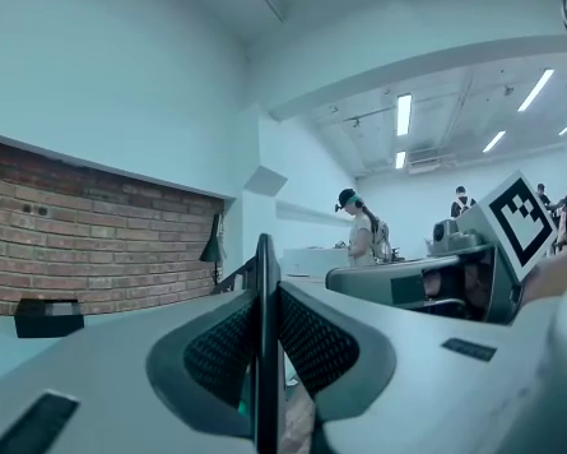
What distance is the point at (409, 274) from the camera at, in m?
0.128
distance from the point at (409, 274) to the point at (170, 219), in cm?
111.2
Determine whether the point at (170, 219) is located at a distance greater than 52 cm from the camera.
yes
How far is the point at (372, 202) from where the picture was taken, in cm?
516.2
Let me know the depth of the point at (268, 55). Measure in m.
1.269
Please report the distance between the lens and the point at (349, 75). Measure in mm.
976
